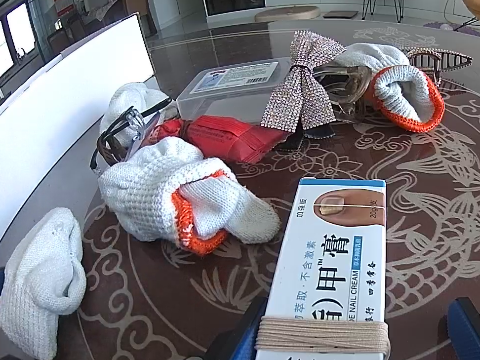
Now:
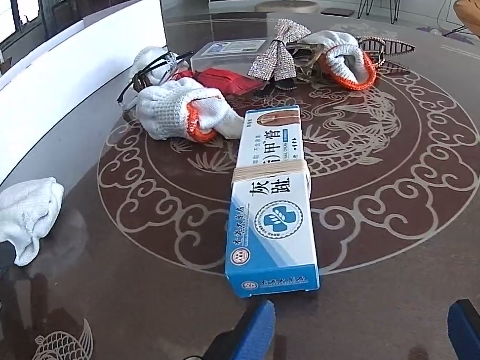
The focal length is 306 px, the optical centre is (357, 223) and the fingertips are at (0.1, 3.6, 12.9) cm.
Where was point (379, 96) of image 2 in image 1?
[451, 139]
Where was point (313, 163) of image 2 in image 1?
[394, 286]
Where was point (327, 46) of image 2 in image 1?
[372, 68]
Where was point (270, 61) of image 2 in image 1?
[294, 101]
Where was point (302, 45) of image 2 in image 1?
[336, 68]
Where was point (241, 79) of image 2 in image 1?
[251, 132]
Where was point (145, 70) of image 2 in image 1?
[108, 134]
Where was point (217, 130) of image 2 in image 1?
[227, 230]
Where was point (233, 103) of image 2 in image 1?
[245, 172]
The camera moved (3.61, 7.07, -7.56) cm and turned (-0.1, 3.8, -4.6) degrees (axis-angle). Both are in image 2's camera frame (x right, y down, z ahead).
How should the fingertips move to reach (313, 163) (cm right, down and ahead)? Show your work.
In image 1: (394, 286)
Lens distortion: small
Corrected for the turn = (394, 286) rotated by (0.1, -3.8, 4.6) degrees = (368, 287)
Disparity in y = 287 - 163 = 124 px
Pixels from centre = 287 - 223 = 64 px
Depth = (focal length × move down - pixels from centre × move ahead) / disparity = (306 × 7.07 - 64 × (-7.56)) / 124 = (2163.42 - (-483.84)) / 124 = 2647.26 / 124 = 21.3 cm
Right of the camera = (x - centre x) × depth / focal length = (313 - 357) × 21.3 / 306 = -3.1 cm
Down from the camera = (y - centre y) × depth / focal length = (163 - 223) × 21.3 / 306 = -4.2 cm
From the fingertips = (right, down, depth) - fingertips = (-3.1, -4.2, 21.3) - (0.1, 3.6, 12.9) = (-3.2, -7.8, 8.4) cm
If I closed now, would that point be between the fingertips? no
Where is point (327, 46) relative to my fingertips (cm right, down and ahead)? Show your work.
In image 1: (372, 68)
Lens distortion: too large to triangulate
Estimated depth ≈ 26.8 cm
Right of the camera ≈ -3.1 cm
Down from the camera ≈ -17.8 cm
From the fingertips = (right, down, depth) - fingertips = (-3.1, -17.8, 26.8) - (0.1, 3.6, 12.9) = (-3.2, -21.4, 13.9) cm
If I closed now, would that point be between the fingertips? no
